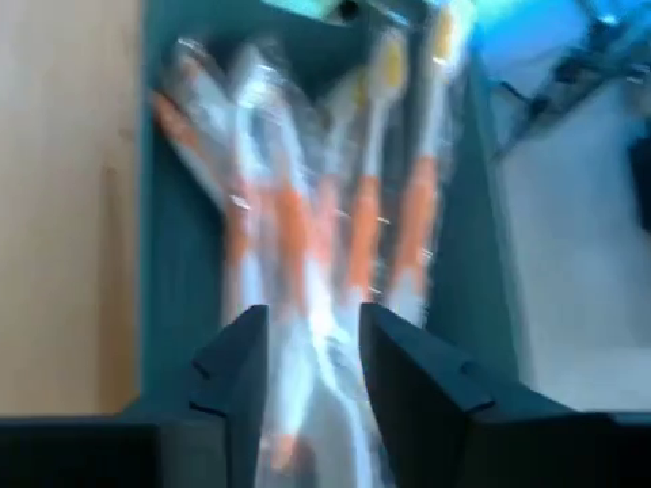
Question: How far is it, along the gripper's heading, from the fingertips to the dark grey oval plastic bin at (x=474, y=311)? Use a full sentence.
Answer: Ignoring sideways offset, the dark grey oval plastic bin is ahead of the fingertips along the tool axis by 7 cm.

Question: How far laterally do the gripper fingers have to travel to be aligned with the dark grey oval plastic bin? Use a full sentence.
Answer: The lateral move that lines the hand up with the dark grey oval plastic bin is 7 cm to the right.

